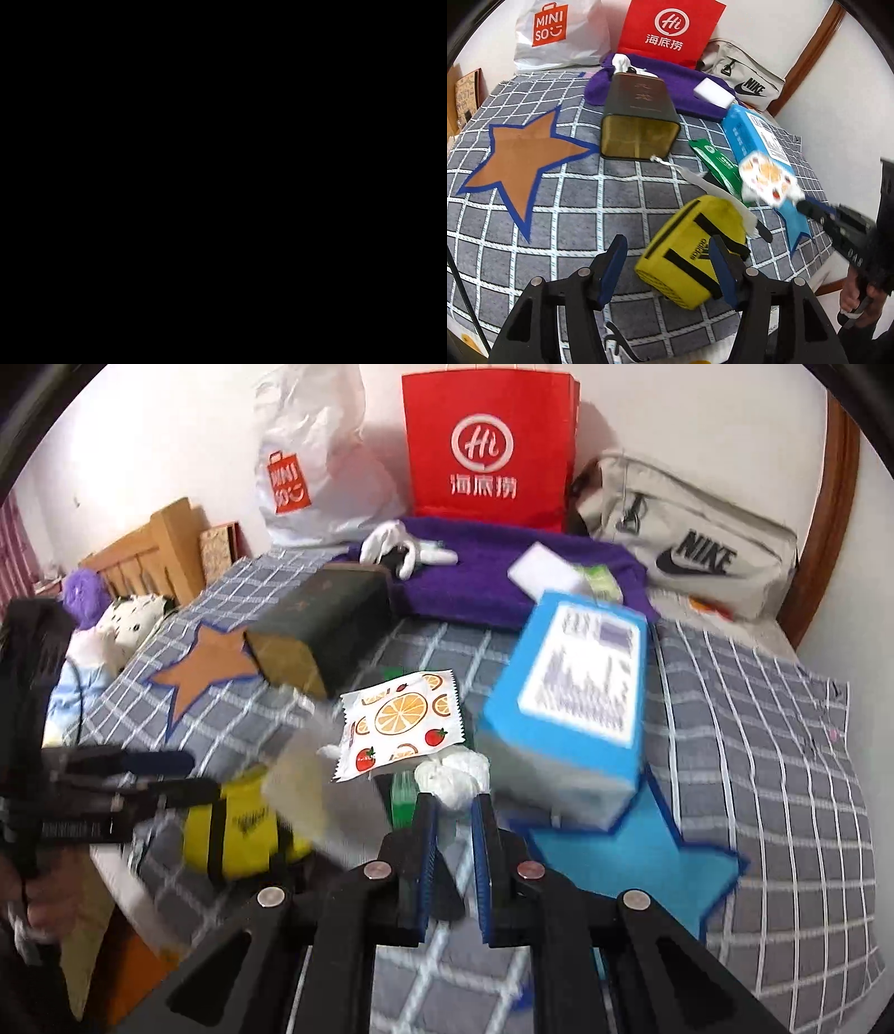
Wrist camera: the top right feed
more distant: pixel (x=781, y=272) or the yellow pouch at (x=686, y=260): pixel (x=781, y=272)
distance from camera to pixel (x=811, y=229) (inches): 10
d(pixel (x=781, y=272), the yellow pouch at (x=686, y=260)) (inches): 6
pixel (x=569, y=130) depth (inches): 7
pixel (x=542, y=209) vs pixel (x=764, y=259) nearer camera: pixel (x=542, y=209)
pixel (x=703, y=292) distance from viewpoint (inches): 5
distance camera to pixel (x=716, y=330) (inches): 5
